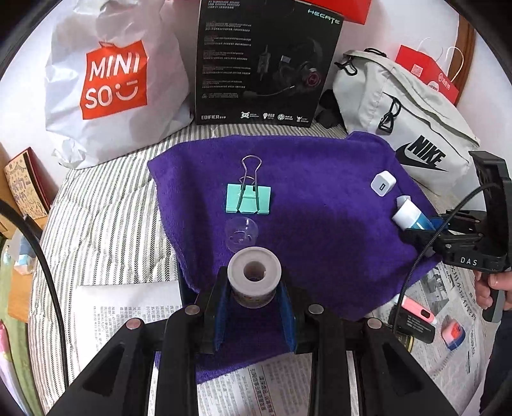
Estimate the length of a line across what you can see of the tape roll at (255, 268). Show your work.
Real span ≈ 2.9 cm
Opposite edges: (230, 284), (281, 268)
Span in pixels = sqrt((281 - 230)^2 + (284 - 268)^2) = 53 px
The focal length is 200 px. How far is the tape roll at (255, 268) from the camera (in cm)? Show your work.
Depth = focal length * real span / span in pixels = 200 * 2.9 / 53 = 10.9 cm
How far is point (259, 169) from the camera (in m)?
0.226
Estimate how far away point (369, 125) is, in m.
0.266
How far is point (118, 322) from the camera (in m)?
0.116
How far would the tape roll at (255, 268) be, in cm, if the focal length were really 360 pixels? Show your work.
Depth = focal length * real span / span in pixels = 360 * 2.9 / 53 = 19.7 cm
